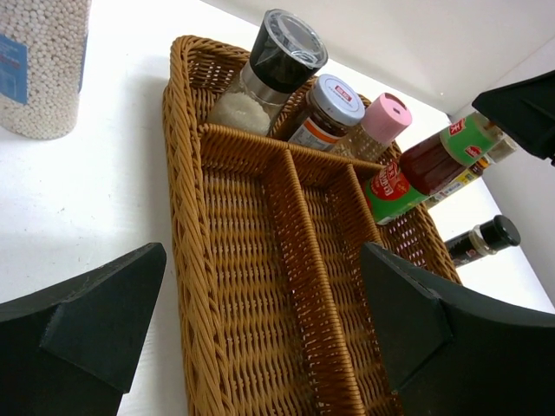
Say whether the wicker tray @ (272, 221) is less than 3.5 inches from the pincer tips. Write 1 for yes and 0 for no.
0
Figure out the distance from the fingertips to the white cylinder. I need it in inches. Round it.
About 7 inches
